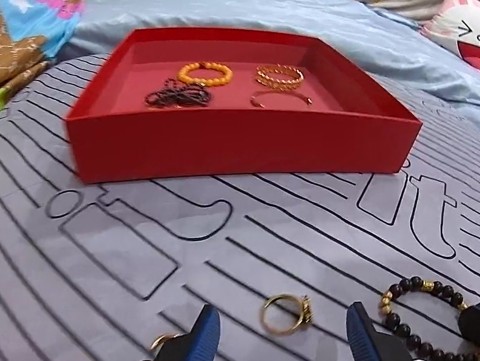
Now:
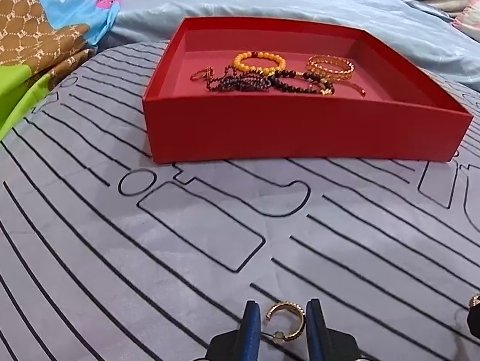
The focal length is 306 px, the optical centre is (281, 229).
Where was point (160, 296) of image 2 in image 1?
[73, 322]
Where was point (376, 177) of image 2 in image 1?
[309, 193]
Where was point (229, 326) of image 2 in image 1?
[135, 354]
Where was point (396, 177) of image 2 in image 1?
[332, 192]
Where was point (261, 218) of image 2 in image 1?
[177, 241]
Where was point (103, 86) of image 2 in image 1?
[50, 102]
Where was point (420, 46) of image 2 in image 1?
[382, 54]
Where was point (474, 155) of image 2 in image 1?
[428, 165]
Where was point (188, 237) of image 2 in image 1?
[103, 262]
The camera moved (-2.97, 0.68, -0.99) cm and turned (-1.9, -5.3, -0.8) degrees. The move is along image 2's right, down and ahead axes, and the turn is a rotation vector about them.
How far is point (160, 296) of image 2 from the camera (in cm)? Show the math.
Match in image 1: (73, 322)
Lens distortion: too large to triangulate
Estimated depth ≈ 13.4 cm
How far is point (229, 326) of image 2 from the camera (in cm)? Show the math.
Match in image 1: (135, 354)
Lens distortion: too large to triangulate
Estimated depth ≈ 13.1 cm
